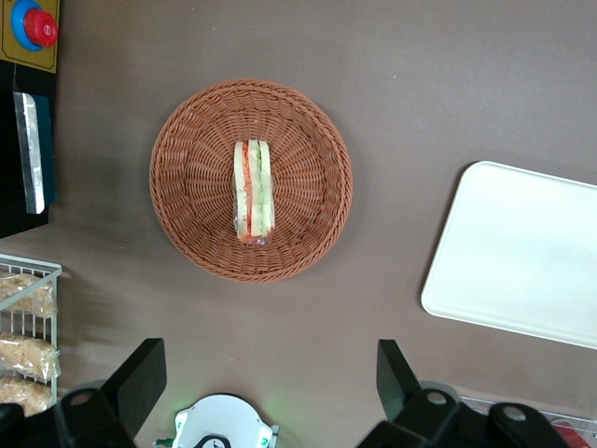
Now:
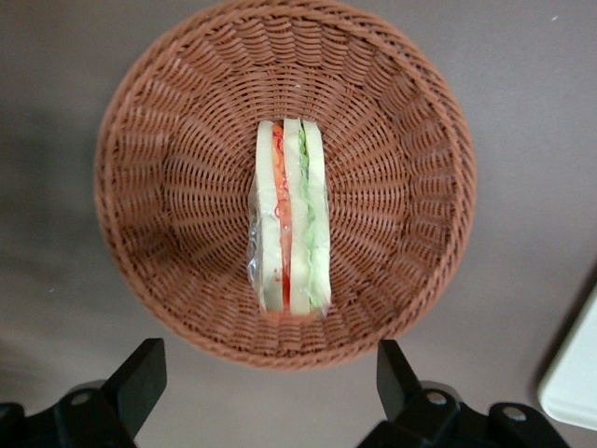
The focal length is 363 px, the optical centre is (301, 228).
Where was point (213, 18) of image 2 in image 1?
[208, 93]
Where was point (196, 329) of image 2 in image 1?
[207, 260]
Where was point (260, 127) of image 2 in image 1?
[236, 145]
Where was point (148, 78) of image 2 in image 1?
[176, 124]
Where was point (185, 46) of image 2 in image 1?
[194, 107]
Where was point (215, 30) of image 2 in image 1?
[209, 98]
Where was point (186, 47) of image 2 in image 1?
[195, 107]
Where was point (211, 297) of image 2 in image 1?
[215, 244]
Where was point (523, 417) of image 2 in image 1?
on the gripper
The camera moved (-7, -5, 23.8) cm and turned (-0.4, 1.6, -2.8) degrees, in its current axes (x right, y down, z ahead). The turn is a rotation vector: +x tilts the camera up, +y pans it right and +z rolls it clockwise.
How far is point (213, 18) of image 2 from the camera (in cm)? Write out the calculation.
In image 1: (208, 93)
Lens distortion: small
Without the rotation = (208, 93) rotated by (0.4, -1.6, 2.8) degrees = (204, 84)
Disparity in y = 84 - 18 = 66 px
Pixels from centre = 84 - 228 = -144 px
Depth = (focal length * move down - pixels from centre * move ahead) / disparity = (363 * (-5) - (-144) * 23.8) / 66 = (-1815 - (-3427.2)) / 66 = 1612.2 / 66 = 24.4 cm
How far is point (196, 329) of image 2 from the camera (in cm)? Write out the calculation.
In image 1: (207, 260)
Lens distortion: small
Without the rotation = (207, 260) rotated by (0.4, -1.6, 2.8) degrees = (195, 253)
Disparity in y = 253 - 329 = -76 px
Pixels from centre = 253 - 228 = 25 px
Depth = (focal length * move down - pixels from centre * move ahead) / disparity = (363 * (-5) - 25 * 23.8) / (-76) = (-1815 - 595) / (-76) = -2410 / (-76) = 31.7 cm
